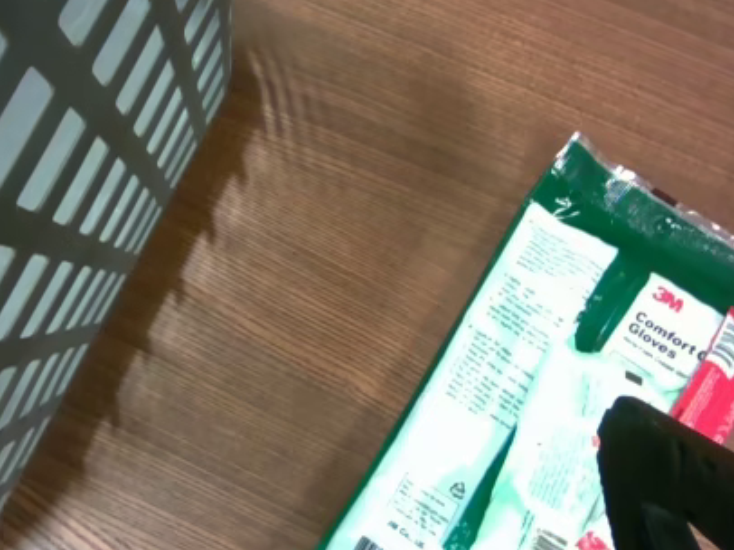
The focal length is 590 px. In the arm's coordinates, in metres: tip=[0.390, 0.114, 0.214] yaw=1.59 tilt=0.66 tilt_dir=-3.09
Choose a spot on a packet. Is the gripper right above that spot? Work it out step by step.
Packet: pixel (601, 241)
Spot straight below the gripper: (302, 374)
Error right in the image ≈ 0.163 m
Error up in the image ≈ 0.073 m
Image right, in the arm's axes = (cos(yaw), sin(yaw)) = (cos(1.59), sin(1.59)) = (-0.019, 1.000)
Image up, in the arm's axes = (-sin(yaw), cos(yaw)) = (-1.000, -0.019)
Move = error right × image right + error up × image up = 0.163 × (-0.019, 1.000) + 0.073 × (-1.000, -0.019) = (-0.076, 0.162) m
New position = tip + move = (0.390, 0.114) + (-0.076, 0.162) = (0.314, 0.276) m
Distance to move = √((-0.076)² + 0.162²) = 0.179 m
Lined up (within 0.02 m)? 0.179 ≥ 0.02, so no
